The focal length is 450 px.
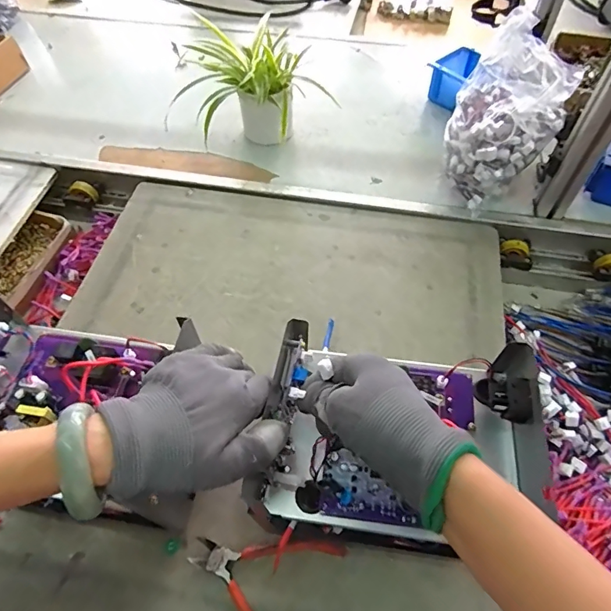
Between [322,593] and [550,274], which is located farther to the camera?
[550,274]

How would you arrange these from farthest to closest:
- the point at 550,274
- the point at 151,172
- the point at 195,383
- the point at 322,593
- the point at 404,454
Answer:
the point at 151,172 → the point at 550,274 → the point at 322,593 → the point at 195,383 → the point at 404,454

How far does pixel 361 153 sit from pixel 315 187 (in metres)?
0.122

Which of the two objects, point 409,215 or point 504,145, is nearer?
point 504,145

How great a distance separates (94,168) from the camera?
2.579ft

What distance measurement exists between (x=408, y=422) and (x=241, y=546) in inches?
11.10

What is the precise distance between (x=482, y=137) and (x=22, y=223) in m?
0.742

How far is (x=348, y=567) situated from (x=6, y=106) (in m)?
1.036

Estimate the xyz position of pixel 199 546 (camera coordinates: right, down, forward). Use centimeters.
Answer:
(-10.8, 24.6, 46.0)

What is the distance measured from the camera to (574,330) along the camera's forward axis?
2.153ft

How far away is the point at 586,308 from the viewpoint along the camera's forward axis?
2.229 feet

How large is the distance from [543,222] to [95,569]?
2.435 ft

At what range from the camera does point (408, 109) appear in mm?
876

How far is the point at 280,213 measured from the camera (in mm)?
724

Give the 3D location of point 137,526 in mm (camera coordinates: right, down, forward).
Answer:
(-178, 234, 478)

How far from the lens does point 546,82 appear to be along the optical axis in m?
0.600

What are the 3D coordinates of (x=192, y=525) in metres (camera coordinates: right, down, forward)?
(-0.118, 0.232, 0.474)

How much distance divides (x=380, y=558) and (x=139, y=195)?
0.640 metres

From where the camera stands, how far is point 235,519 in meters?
0.472

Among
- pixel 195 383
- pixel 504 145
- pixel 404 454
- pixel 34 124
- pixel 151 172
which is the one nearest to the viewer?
pixel 404 454

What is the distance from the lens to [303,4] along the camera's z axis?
3.703ft

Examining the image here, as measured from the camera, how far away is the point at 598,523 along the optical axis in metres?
0.508

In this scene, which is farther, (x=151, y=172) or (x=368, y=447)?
(x=151, y=172)
